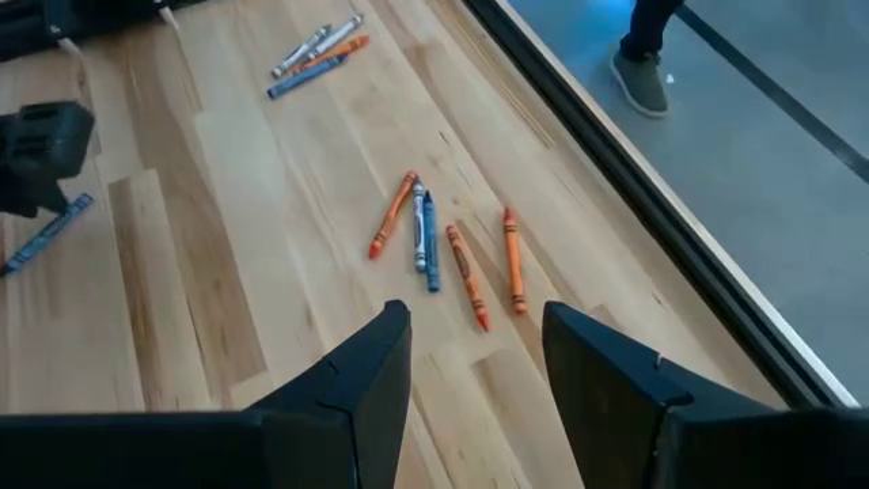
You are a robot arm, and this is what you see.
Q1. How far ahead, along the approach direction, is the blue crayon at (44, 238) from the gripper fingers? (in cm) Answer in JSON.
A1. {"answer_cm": 25.6}

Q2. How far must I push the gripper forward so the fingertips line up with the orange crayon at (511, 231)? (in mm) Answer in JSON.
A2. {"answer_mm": 247}

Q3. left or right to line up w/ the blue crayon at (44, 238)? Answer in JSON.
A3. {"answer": "left"}

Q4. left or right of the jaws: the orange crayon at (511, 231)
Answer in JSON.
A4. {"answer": "right"}

